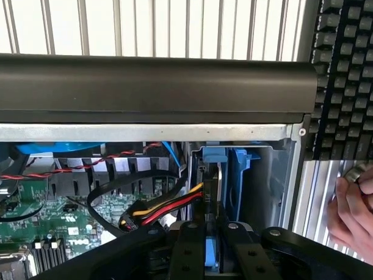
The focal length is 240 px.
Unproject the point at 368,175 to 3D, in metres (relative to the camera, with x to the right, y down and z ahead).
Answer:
(0.263, 0.051, 0.340)

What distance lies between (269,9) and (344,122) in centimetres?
17.4

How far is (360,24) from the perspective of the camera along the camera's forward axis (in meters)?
0.27

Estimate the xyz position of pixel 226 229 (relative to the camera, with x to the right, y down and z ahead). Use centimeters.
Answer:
(1.8, 4.0, 10.7)

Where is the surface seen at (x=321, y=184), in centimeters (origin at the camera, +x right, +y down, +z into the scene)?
(21.4, 7.1, 37.3)

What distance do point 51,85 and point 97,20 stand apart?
0.19 m

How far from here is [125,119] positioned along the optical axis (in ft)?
0.47

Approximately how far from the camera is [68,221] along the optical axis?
328 millimetres

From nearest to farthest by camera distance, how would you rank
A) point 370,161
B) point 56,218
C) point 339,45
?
point 339,45 < point 56,218 < point 370,161

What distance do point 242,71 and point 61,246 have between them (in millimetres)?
337

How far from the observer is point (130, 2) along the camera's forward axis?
11.14 inches

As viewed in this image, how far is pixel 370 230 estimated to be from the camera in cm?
32.0

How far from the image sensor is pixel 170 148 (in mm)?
211

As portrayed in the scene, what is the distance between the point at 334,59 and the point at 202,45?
0.16 m

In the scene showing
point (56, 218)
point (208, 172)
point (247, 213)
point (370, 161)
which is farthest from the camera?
point (370, 161)

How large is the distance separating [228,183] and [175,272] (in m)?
0.16

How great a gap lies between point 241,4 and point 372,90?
20.0 cm

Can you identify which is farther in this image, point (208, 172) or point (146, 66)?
point (208, 172)

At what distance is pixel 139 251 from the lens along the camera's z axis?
0.310 ft

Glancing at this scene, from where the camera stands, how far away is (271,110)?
0.15 m

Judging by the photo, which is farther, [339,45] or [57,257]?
[57,257]

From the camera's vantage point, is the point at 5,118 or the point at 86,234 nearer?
the point at 5,118

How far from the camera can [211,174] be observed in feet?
0.58
